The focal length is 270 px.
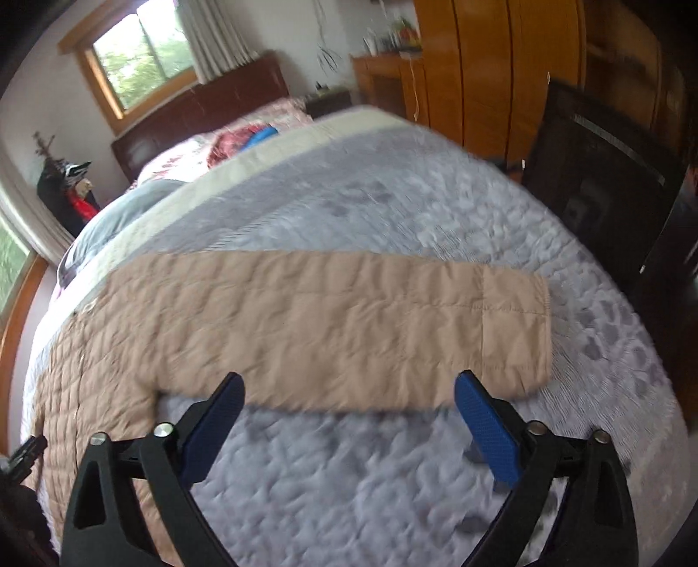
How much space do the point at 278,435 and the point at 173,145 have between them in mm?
2788

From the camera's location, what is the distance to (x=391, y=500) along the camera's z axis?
0.481 ft

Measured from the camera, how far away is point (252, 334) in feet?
0.68

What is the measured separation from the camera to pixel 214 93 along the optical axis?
1.67 m

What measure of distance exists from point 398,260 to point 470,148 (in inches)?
62.14

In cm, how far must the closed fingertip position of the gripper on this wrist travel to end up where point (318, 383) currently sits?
6.4

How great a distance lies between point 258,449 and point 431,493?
0.14m

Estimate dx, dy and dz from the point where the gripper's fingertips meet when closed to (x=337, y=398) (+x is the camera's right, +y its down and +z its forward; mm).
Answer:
(-9, 34, 47)

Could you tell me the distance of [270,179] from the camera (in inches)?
15.73

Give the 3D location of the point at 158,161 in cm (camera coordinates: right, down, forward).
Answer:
(-167.8, -118.9, 166.9)

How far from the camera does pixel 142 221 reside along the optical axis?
0.50 metres

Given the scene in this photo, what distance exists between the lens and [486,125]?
1.10 meters

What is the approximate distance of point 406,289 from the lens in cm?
20.7

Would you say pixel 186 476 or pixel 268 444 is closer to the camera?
pixel 186 476

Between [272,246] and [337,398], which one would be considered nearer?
[337,398]

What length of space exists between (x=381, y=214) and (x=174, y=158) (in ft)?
7.52

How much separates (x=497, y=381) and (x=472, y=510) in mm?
99

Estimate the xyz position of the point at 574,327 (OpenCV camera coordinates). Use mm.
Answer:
(202, 27, 175)

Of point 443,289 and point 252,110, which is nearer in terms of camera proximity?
point 443,289

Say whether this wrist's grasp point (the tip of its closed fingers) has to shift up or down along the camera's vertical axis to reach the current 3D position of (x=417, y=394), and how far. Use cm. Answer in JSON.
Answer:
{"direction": "down", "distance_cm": 2.9}

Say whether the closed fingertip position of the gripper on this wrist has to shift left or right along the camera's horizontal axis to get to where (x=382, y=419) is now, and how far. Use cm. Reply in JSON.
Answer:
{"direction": "right", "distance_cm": 2.3}

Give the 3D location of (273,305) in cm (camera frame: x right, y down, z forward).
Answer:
(-6.4, 0.7, 21.9)

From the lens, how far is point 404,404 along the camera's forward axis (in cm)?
16.6

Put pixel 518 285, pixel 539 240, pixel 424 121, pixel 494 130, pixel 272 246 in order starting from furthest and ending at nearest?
pixel 424 121
pixel 494 130
pixel 272 246
pixel 539 240
pixel 518 285

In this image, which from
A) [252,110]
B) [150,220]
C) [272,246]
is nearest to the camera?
[272,246]

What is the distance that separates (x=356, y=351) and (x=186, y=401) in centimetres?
18.6

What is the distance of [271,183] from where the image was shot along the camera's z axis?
38.8cm
